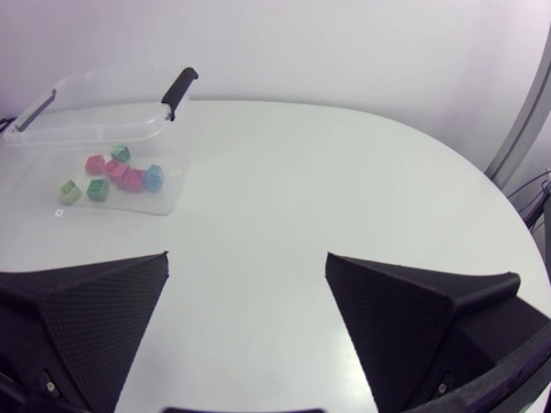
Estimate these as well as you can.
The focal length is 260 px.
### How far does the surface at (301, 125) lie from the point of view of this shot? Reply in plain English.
It's roughly 0.548m from the lens.

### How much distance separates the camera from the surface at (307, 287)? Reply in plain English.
Estimated at 0.321m.

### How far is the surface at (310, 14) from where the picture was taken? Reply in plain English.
0.449m, roughly.

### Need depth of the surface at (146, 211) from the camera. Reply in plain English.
I'd say 0.365m.

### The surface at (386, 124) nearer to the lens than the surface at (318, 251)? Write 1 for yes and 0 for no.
0

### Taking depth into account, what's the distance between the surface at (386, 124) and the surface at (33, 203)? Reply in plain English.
Around 0.816m.

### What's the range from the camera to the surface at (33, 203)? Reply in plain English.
Maybe 0.347m.

